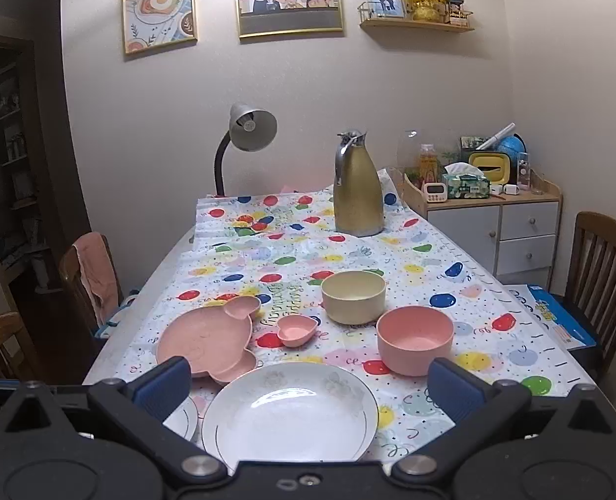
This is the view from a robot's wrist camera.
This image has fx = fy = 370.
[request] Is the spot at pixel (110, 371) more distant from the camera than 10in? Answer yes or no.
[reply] yes
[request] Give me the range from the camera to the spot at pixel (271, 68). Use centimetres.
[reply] about 121cm
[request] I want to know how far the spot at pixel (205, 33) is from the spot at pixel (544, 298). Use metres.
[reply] about 1.52m
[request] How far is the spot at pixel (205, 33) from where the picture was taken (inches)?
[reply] about 45in
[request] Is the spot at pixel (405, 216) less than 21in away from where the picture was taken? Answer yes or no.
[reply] no
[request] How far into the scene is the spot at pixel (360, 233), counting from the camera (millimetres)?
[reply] about 976mm
